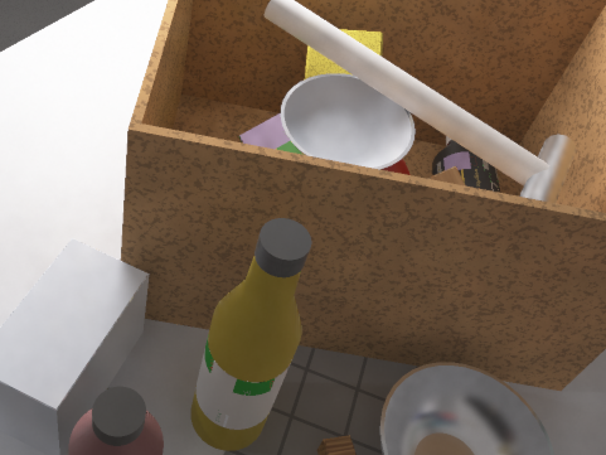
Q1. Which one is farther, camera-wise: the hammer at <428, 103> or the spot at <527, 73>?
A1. the spot at <527, 73>

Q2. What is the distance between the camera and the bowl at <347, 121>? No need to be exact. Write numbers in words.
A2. twenty-five inches

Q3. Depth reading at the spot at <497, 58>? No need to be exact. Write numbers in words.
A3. thirty inches

